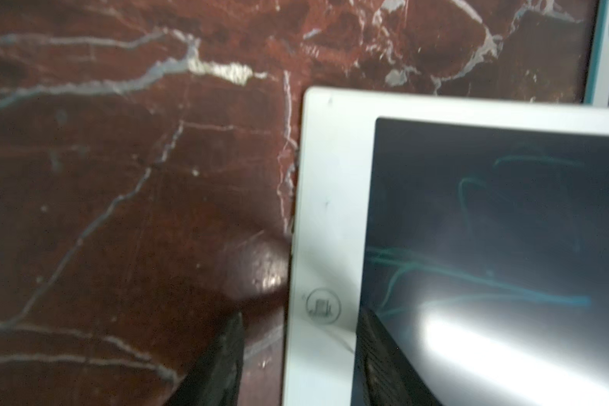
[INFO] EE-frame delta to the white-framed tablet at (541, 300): right by 87 mm; up by 7 mm; forward by 2 mm
